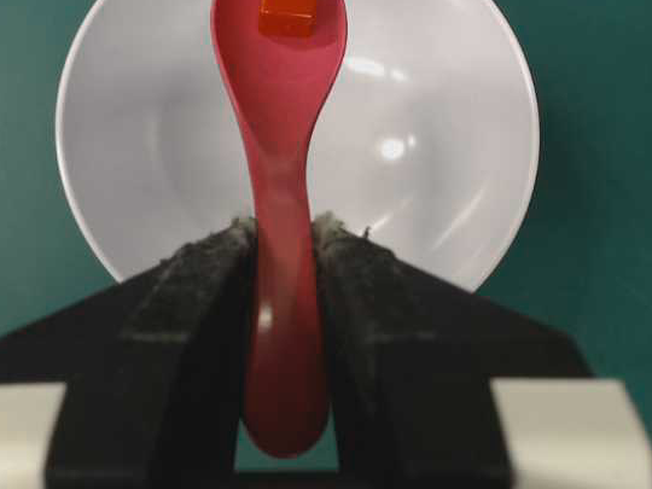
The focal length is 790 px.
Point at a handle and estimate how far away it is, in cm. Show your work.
Pixel: (285, 401)
Edge pixels: (286, 164), (286, 455)
Apparent size = 455 - 164 = 291 px
True size ≈ 5.9 cm
Distance from the camera = focal length × true size / apparent size = 790 × 5.9 / 291 = 16.0 cm
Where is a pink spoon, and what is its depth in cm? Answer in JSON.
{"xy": [279, 77], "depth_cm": 17.3}
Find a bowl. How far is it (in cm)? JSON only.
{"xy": [424, 157], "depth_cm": 29.4}
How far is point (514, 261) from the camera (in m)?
0.306
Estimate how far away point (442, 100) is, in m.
0.289
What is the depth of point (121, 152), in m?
0.267
